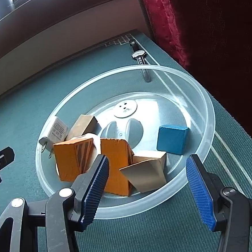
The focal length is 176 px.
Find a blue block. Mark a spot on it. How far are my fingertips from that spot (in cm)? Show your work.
Where the fingertips would meet: pixel (150, 160), depth ~ 12.9 cm
Blue block: pixel (172, 139), depth ~ 19.0 cm
Ahead = object depth - fingertip depth = 19.0 - 12.9 = 6.1 cm
Right of the fingertips ~ 2.5 cm
Down from the fingertips ~ -0.6 cm
Straight-line distance = sqrt(ahead**2 + right**2 + down**2) = sqrt(6.1**2 + 2.5**2 + (-0.6)**2) = 6.6 cm
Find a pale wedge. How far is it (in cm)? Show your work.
Pixel: (147, 169)
Edge pixels: (119, 171), (164, 171)
Size in the image = 164 - 119 = 45 px
Physical size ~ 4.2 cm
Depth = focal length * physical size / size in the image = 176 * 4.2 / 45 = 16.4 cm
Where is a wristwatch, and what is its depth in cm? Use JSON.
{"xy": [138, 53], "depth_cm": 37.5}
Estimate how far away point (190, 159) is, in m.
0.11
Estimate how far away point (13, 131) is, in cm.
30.0
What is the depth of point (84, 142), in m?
0.18
